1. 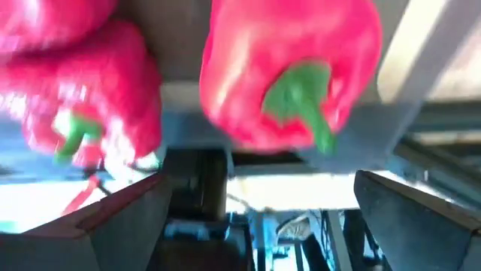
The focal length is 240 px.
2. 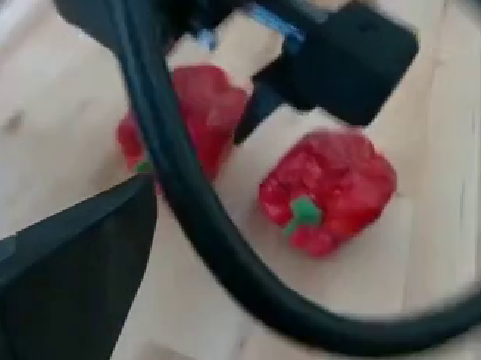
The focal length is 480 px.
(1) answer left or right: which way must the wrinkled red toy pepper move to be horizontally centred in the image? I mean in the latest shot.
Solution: Left.
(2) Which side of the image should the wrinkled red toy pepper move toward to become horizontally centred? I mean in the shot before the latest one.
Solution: Right.
